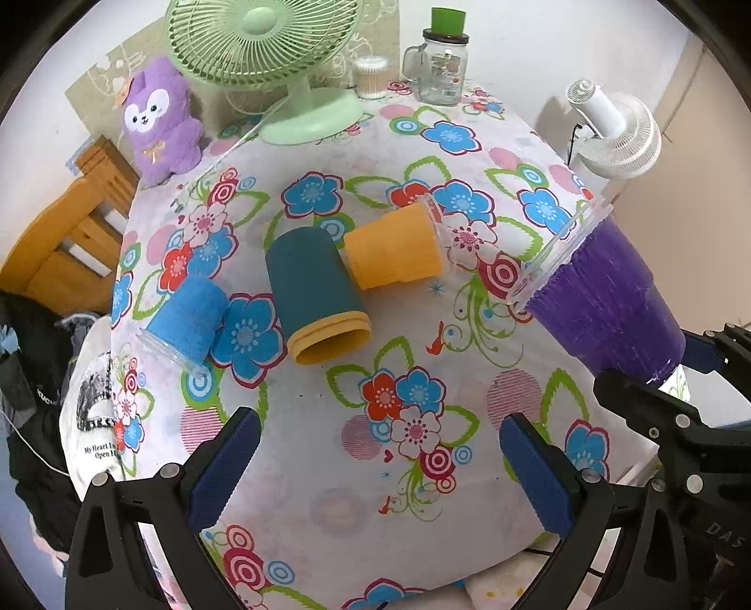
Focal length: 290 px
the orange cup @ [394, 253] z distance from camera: 21.9 centimeters
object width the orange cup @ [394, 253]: 7.4 centimeters
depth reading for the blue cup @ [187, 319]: 20.8 centimeters
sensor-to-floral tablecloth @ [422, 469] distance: 21.5 centimeters
